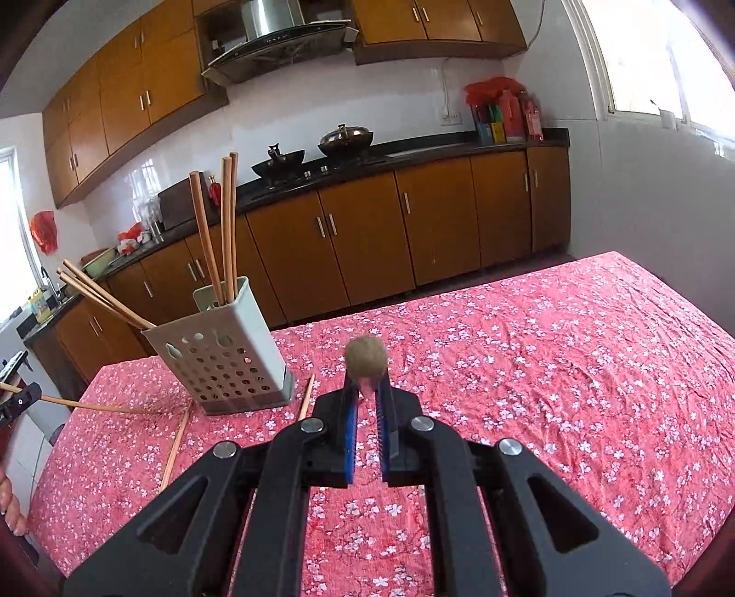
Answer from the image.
1. Between the pale green perforated holder at 225,354 and the red floral cloth at 551,368, how far is it? Answer in feet. Format: JSON
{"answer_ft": 1.1}
2. Which is at less depth: the spot at pixel 238,436 or the spot at pixel 466,222? Format: JSON
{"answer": "spot at pixel 238,436"}
3. Tell me the distance from the viewpoint to the spot at pixel 243,90. Answer in feet. Format: JSON
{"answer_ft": 4.5}
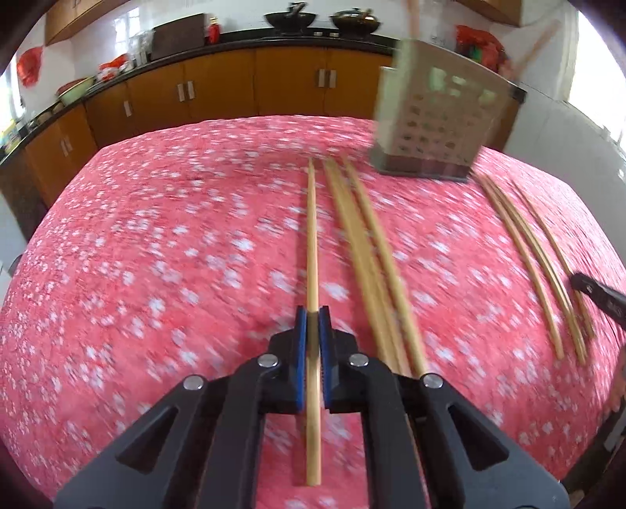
4. Between the spot at pixel 279,407 and the holder at 438,121, how far is it? Answer in feet. Format: JSON
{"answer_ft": 0.8}
5. Which is at less depth: the spot at pixel 260,288 or the holder at 438,121? Format: JSON
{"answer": "spot at pixel 260,288"}
6. Tell me the distance from the viewpoint to the spot at pixel 279,407. Answer in feet. Format: JSON
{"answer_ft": 0.2}
